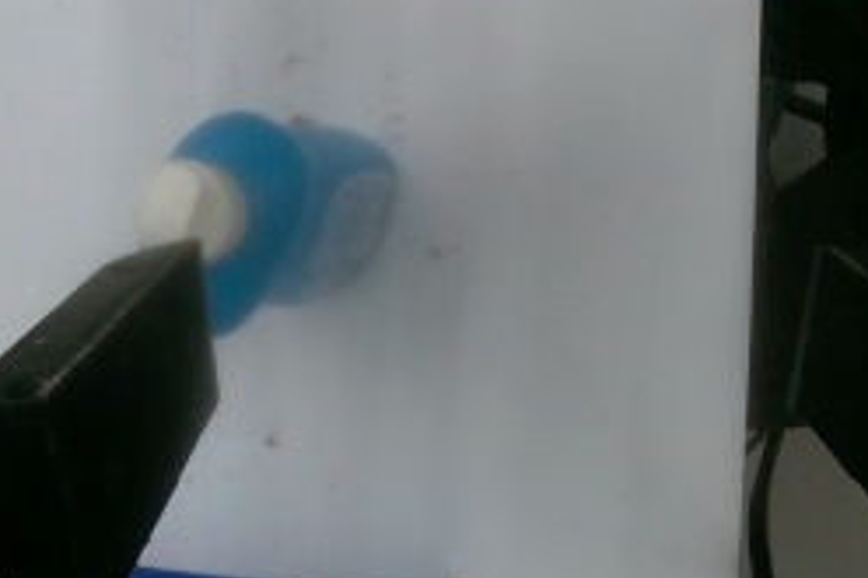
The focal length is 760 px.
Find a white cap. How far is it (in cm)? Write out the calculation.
Location: (194, 208)
Opposite edges: (146, 196), (244, 223)
Apparent span = √((244 - 146)² + (223 - 196)²) = 102 px
True span ≈ 2.9 cm
Distance from the camera = focal length · true span / apparent span = 760 · 2.9 / 102 = 21.6 cm
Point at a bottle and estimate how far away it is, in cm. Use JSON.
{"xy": [274, 190], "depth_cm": 24.9}
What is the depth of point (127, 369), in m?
0.083
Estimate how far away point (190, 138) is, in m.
0.255
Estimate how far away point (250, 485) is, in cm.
44.0
